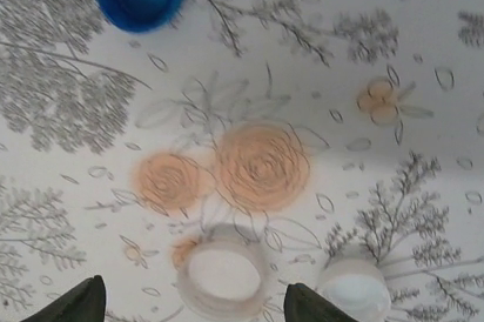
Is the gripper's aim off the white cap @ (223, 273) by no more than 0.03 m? no
